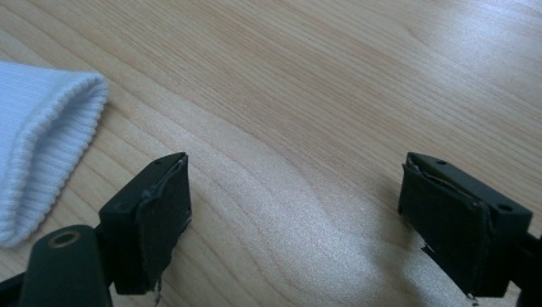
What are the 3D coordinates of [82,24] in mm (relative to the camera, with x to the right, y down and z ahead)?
(-100, -68, 147)

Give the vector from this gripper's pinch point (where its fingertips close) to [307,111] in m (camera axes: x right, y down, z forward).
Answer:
(0.007, -0.025, 0.010)

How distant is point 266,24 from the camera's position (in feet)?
0.479

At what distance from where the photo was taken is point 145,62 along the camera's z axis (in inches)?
5.33

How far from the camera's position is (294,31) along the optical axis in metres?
0.144

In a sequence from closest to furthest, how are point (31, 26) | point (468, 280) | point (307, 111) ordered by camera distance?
point (468, 280) < point (307, 111) < point (31, 26)

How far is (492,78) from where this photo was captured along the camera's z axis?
12.9 centimetres

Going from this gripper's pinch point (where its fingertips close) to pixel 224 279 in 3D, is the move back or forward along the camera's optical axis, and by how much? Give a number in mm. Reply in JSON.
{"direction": "back", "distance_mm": 19}

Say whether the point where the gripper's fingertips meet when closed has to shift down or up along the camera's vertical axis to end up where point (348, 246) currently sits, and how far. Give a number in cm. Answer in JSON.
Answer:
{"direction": "down", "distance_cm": 2.6}

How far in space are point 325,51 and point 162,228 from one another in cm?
11.1

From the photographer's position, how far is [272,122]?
12.0 cm

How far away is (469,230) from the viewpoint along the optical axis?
2.49 inches

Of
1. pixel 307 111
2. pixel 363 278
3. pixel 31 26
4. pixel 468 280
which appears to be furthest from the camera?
pixel 31 26

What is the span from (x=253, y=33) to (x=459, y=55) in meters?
0.103

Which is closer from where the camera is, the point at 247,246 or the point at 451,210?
the point at 451,210

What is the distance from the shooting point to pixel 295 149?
11.4cm

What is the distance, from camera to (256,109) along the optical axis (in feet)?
0.402

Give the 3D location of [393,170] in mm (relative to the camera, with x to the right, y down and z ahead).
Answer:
(48, 7, 110)

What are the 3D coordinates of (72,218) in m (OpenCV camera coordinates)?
(-0.074, 0.024, 0.102)

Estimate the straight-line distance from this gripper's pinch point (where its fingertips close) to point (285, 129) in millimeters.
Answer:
18

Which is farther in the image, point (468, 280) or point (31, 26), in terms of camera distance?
point (31, 26)

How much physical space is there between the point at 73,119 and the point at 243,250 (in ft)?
0.279

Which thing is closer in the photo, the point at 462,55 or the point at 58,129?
the point at 58,129

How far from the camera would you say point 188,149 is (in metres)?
0.115

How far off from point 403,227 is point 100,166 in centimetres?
11.9

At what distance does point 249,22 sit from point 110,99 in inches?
3.12

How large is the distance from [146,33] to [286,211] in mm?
117
